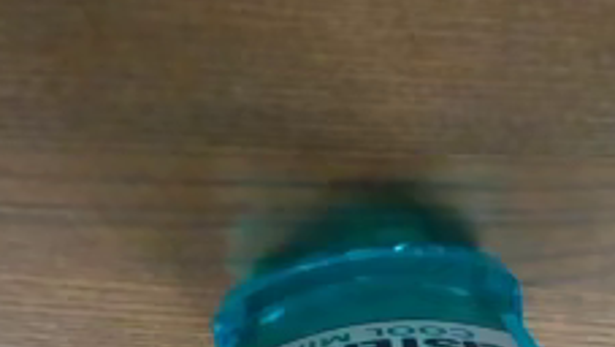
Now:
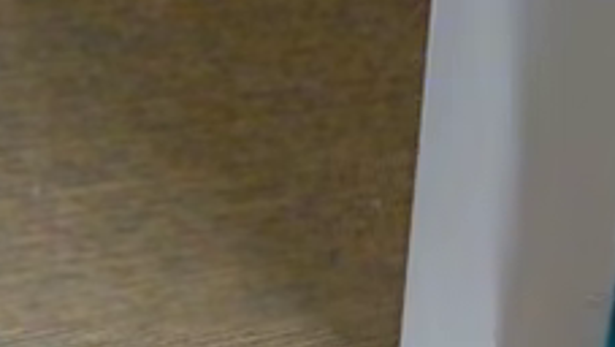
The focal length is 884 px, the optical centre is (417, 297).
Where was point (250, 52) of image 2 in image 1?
out of view
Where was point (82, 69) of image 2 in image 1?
out of view
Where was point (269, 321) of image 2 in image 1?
out of view
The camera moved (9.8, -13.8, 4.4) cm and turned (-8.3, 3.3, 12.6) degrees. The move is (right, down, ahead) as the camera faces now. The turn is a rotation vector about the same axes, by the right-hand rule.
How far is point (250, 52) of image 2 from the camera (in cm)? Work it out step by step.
Match in image 1: out of view, so can't triangulate
Depth ≈ 16.0 cm
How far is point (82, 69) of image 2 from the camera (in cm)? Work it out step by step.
Match in image 1: out of view, so can't triangulate
Depth ≈ 15.5 cm
